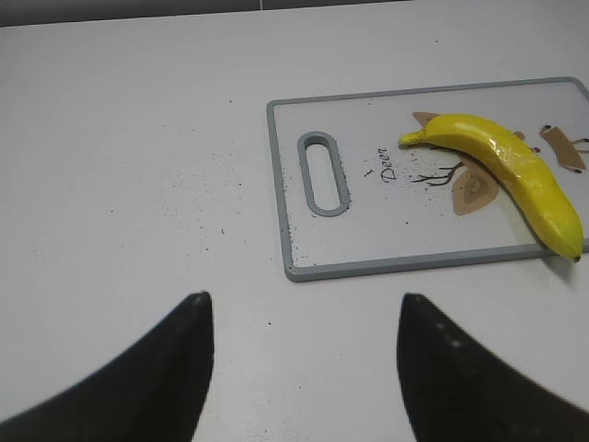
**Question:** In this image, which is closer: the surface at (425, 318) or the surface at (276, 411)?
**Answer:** surface at (425, 318)

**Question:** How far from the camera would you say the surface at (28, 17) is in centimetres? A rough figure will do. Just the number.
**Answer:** 62

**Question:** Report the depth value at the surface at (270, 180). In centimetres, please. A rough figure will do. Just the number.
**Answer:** 43

